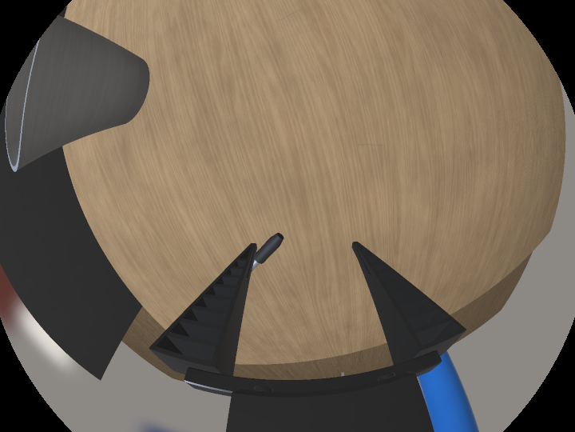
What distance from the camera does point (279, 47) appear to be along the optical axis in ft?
0.295

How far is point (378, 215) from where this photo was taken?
13.9 cm

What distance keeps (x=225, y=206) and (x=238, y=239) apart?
30 mm

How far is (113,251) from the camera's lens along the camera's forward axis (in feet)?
0.537

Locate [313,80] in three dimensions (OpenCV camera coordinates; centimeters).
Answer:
(1.7, -8.7, 10.0)

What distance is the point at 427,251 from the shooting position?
15.5 centimetres

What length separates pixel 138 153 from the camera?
0.388 ft

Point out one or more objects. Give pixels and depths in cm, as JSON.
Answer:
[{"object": "plug", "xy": [267, 249], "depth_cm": 14.1}]

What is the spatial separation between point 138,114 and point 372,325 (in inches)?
13.38

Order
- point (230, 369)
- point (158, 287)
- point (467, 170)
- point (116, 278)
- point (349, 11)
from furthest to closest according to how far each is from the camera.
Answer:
point (116, 278), point (158, 287), point (467, 170), point (349, 11), point (230, 369)

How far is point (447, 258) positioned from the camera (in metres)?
0.160

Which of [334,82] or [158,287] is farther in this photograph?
[158,287]

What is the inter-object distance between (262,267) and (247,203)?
6.0 centimetres

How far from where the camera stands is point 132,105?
9.0 cm

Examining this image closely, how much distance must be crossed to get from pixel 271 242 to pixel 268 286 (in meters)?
0.057

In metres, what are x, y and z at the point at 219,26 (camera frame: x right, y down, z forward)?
(-0.048, -0.134, 0.080)

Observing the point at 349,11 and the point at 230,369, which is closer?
the point at 230,369

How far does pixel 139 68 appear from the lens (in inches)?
3.01
